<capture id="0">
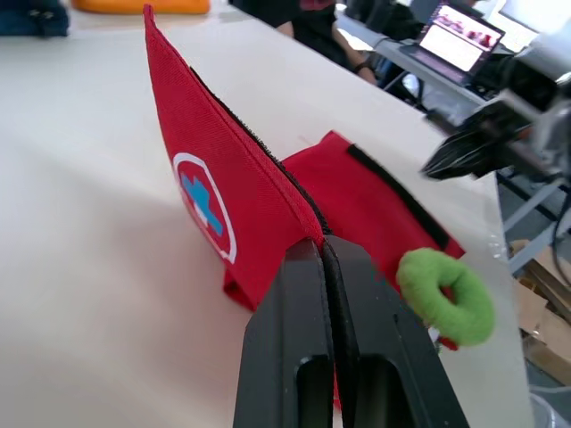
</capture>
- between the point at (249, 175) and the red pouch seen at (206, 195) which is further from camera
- the red pouch seen at (206, 195)
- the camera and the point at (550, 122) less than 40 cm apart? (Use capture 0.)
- yes
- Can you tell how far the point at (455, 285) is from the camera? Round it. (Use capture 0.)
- about 24 cm
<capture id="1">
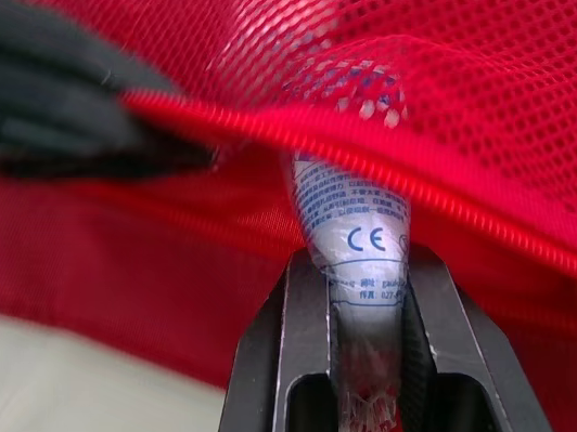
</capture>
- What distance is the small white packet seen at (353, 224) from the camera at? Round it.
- about 7 cm
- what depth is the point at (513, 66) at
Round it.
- about 9 cm
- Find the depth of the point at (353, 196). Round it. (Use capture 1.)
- about 7 cm
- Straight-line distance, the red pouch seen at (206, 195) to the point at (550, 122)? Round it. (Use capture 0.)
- about 26 cm
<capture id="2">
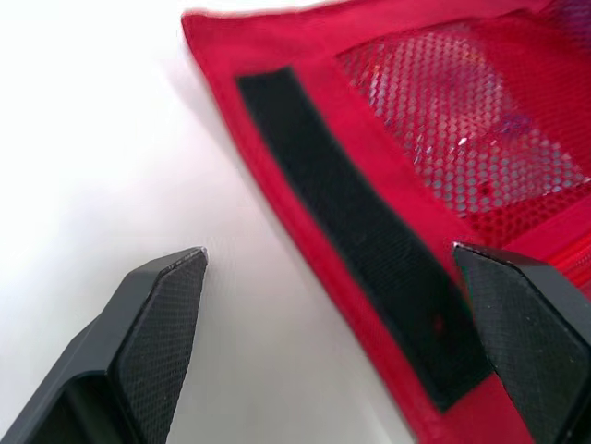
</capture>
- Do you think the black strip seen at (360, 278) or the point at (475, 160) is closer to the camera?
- the black strip seen at (360, 278)
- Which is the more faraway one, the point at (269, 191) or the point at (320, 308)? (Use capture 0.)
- the point at (269, 191)
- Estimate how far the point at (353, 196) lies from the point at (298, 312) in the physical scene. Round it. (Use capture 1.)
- about 2 cm
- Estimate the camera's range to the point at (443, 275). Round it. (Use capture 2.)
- about 10 cm
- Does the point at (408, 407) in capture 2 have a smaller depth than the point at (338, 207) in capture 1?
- no
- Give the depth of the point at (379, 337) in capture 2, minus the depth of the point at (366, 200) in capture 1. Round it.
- 3 cm
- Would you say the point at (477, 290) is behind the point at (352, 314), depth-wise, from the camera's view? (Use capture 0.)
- yes
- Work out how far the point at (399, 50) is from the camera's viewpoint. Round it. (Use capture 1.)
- about 9 cm
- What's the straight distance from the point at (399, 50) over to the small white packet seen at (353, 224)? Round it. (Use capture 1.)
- about 4 cm
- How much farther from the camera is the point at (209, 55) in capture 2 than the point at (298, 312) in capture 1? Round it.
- 7 cm
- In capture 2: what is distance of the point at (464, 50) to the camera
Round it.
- about 15 cm
